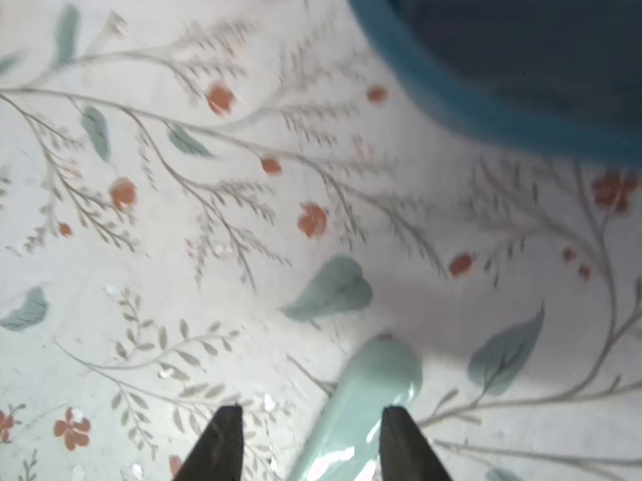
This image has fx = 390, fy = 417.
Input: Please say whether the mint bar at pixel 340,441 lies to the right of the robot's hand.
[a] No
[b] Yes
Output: [b]
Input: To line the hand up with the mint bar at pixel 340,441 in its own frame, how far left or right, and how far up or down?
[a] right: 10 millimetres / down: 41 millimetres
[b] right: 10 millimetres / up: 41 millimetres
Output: [a]
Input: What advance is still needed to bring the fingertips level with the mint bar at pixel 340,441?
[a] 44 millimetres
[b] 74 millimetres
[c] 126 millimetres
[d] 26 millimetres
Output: [d]
